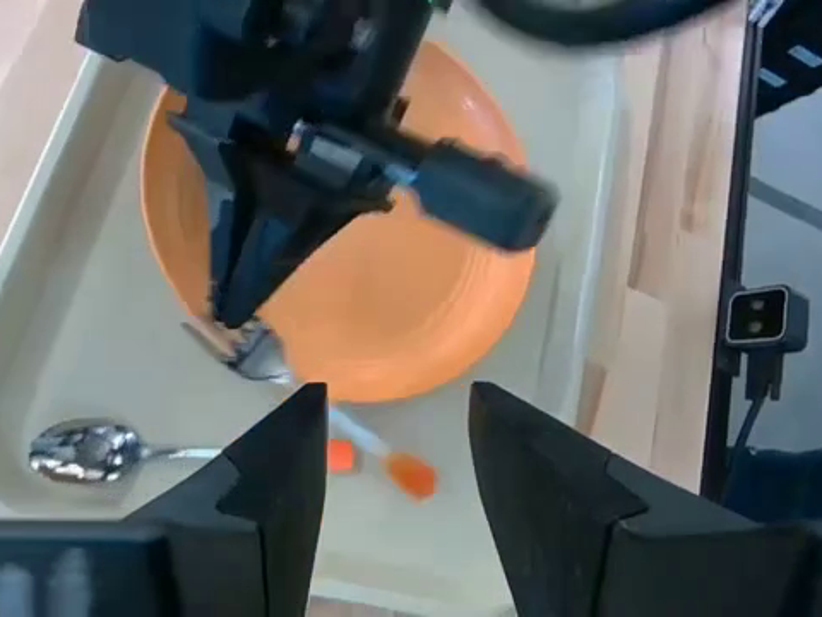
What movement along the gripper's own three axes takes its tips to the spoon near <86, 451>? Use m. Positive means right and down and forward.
-0.152, 0.112, 0.151
